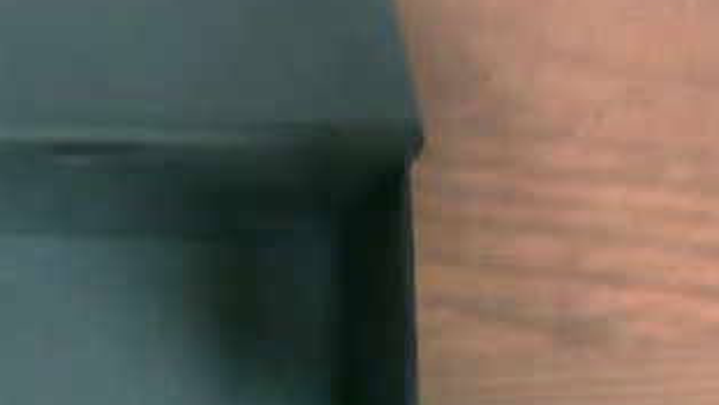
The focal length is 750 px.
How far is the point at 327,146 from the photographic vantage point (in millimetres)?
172

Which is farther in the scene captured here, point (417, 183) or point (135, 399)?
point (417, 183)

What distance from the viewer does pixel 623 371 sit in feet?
0.798

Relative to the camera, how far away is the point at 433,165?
9.67 inches

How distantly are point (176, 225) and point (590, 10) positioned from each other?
161 millimetres

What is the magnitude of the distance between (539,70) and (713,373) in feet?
0.383

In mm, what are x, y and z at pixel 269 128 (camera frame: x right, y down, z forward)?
(-21, -17, 171)

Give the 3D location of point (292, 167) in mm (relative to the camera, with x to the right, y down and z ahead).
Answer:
(-16, -8, 181)

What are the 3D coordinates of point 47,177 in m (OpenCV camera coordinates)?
(-0.075, -0.006, 0.178)

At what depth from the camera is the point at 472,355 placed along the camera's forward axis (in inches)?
9.24

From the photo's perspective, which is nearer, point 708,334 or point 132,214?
point 132,214

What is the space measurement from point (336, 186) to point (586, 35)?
0.404 ft

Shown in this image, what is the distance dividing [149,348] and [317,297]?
5.2 cm

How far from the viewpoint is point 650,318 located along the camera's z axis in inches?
9.80

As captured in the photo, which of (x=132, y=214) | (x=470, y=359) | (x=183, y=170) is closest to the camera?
(x=183, y=170)

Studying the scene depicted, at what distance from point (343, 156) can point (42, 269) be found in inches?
4.01

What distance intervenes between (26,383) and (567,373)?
16.5 cm

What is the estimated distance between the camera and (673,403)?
0.801 feet

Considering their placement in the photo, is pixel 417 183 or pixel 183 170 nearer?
pixel 183 170

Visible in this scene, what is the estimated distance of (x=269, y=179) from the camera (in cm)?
18.8

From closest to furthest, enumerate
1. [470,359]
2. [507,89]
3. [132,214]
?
[132,214], [470,359], [507,89]

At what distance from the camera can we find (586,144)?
258 millimetres

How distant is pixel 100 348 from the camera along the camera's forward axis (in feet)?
0.702
